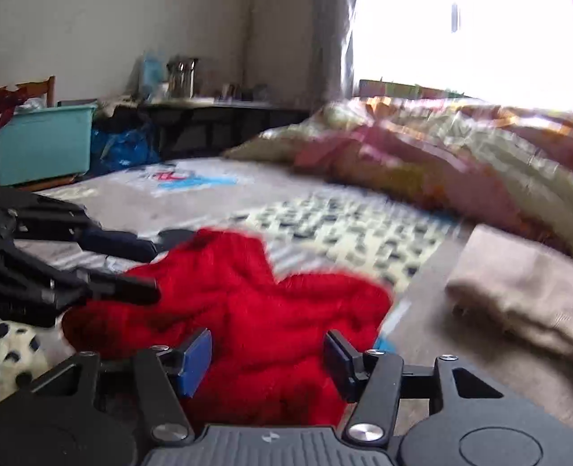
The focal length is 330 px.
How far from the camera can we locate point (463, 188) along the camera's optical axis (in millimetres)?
670

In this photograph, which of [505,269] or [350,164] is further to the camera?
[350,164]

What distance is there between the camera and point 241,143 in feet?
8.042

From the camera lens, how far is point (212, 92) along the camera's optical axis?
6.493 feet

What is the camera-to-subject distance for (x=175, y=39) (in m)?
1.837

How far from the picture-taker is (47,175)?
1102 millimetres

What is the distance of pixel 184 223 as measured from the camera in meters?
0.489

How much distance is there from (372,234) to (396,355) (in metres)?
0.431

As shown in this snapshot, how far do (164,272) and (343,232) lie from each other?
1.073 feet

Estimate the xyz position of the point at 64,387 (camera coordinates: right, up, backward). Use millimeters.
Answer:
(-57, -39, -65)

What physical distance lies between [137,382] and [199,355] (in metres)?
0.039

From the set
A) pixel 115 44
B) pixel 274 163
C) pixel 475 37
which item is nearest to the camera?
pixel 274 163

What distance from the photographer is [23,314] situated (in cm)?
11.4

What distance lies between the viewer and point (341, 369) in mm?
106

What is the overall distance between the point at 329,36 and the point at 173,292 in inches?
77.32

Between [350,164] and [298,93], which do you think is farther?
[298,93]

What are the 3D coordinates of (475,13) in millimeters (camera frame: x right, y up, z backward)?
(1052, 1229, -1322)

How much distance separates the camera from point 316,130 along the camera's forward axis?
106.8 centimetres

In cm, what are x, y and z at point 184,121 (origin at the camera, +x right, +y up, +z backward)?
(-48.8, 54.7, -151.0)

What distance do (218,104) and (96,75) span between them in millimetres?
815

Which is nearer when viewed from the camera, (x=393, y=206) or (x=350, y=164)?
(x=393, y=206)

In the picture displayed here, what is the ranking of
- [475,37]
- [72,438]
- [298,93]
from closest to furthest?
[72,438]
[475,37]
[298,93]

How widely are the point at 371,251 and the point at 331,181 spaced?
45.5cm
